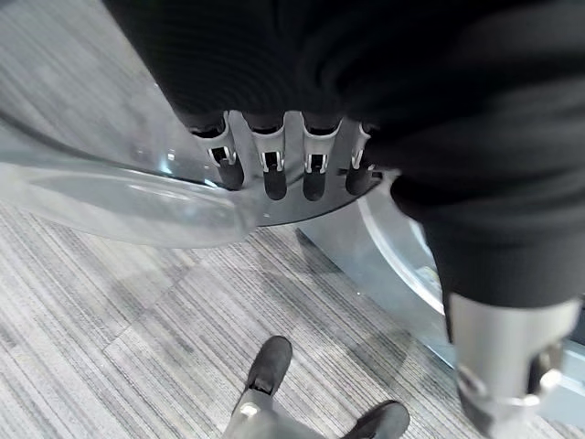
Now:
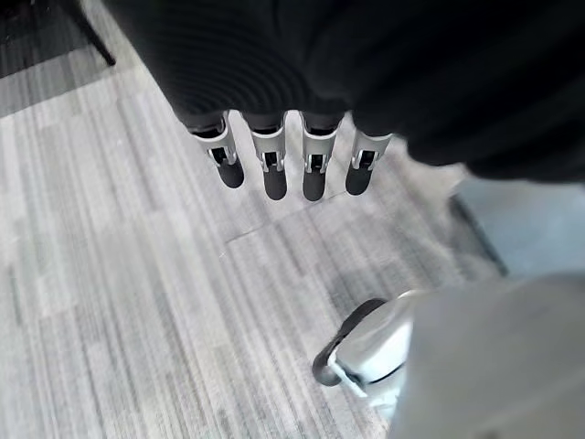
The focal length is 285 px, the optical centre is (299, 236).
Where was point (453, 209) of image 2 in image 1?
[301, 239]
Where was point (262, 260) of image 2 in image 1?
[146, 353]
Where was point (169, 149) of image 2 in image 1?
[9, 274]
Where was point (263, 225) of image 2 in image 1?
[136, 317]
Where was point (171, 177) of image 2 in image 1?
[21, 305]
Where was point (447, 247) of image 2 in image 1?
[305, 274]
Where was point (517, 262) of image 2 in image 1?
[353, 274]
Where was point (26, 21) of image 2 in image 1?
out of view
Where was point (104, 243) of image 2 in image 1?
out of view
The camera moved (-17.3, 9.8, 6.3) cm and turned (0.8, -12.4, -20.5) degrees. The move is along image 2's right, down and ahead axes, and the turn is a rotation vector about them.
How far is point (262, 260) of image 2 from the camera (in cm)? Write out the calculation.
Match in image 1: (146, 353)
Lens distortion: small
Without the rotation = (146, 353) rotated by (-0.8, 12.4, 20.5) degrees = (189, 301)
Disparity in x = 189 − 262 = -73 px
Pixels from centre = 189 − 299 = -110 px
Depth = (focal length × move right − pixels from centre × move ahead) ÷ disparity = (285 × (-17.3) − (-110) × 6.3) ÷ (-73) = (-4930.5 − (-693)) ÷ (-73) = -4237.5 ÷ (-73) = 58.0 cm
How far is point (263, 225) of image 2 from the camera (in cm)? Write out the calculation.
Match in image 1: (136, 317)
Lens distortion: small
Without the rotation = (136, 317) rotated by (-0.8, 12.4, 20.5) degrees = (192, 267)
Disparity in x = 192 − 263 = -71 px
Pixels from centre = 192 − 299 = -107 px
Depth = (focal length × move right − pixels from centre × move ahead) ÷ disparity = (285 × (-17.3) − (-107) × 6.3) ÷ (-71) = (-4930.5 − (-674.1)) ÷ (-71) = -4256.4 ÷ (-71) = 59.9 cm
